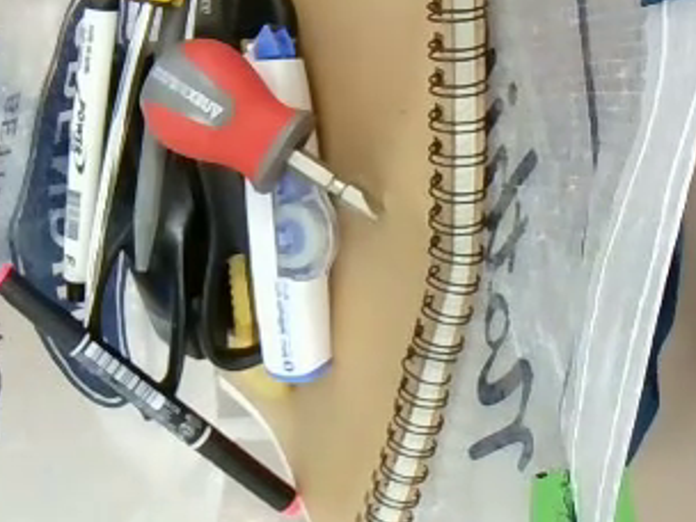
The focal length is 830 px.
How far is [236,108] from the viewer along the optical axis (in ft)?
0.520

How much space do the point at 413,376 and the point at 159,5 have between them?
9.3cm

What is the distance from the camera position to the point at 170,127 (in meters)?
0.161

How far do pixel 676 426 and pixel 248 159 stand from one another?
0.234 meters

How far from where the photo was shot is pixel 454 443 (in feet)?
0.528

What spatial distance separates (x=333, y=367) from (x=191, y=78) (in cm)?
7.6

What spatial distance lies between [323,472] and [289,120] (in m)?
0.092

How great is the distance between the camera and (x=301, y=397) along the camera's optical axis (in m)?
0.212

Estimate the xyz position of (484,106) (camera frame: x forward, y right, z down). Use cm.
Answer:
(13.6, 2.2, -2.6)

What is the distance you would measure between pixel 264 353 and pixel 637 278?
118 mm

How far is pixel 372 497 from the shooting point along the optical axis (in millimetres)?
179

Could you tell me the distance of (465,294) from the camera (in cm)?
15.1

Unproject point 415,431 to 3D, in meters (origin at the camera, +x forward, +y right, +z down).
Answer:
(0.167, 0.013, 0.035)

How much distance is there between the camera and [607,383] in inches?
4.03

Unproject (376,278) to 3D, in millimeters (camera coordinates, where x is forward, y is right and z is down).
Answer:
(172, 6, 3)

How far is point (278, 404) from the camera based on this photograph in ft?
0.730

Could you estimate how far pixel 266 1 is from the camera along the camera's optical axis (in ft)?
0.559

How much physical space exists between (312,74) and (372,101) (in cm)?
2.3
